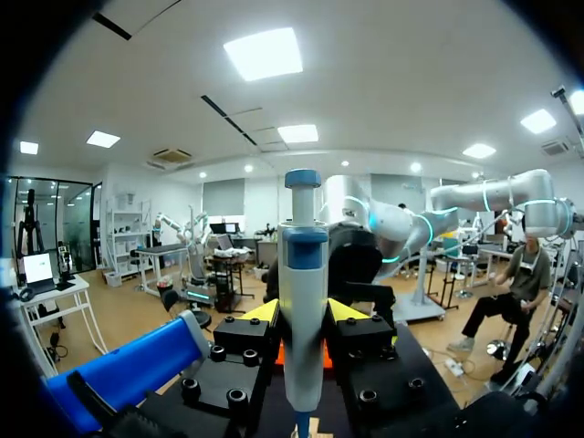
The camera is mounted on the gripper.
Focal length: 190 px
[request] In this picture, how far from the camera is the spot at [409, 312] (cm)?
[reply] 188
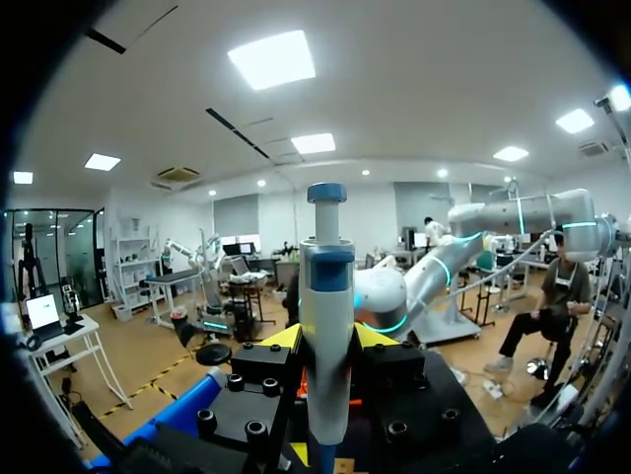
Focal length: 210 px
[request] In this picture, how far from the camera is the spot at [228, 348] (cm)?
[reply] 144
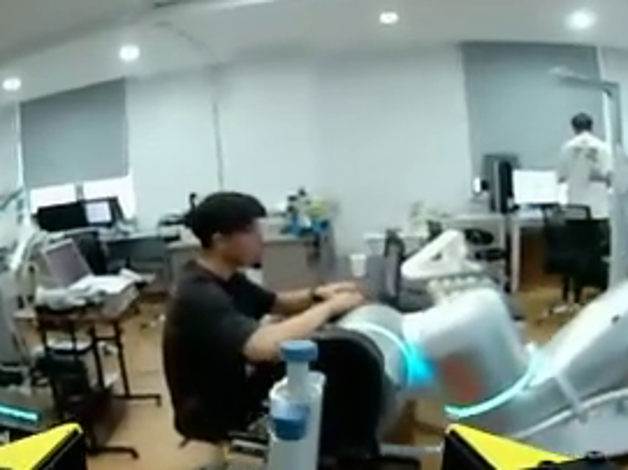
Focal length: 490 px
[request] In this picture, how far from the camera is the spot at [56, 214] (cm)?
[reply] 516
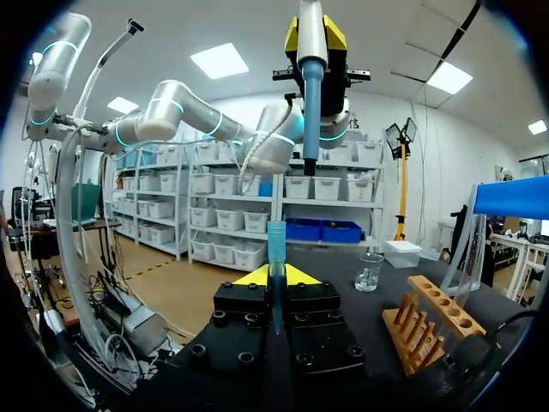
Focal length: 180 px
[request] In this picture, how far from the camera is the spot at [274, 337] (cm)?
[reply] 22
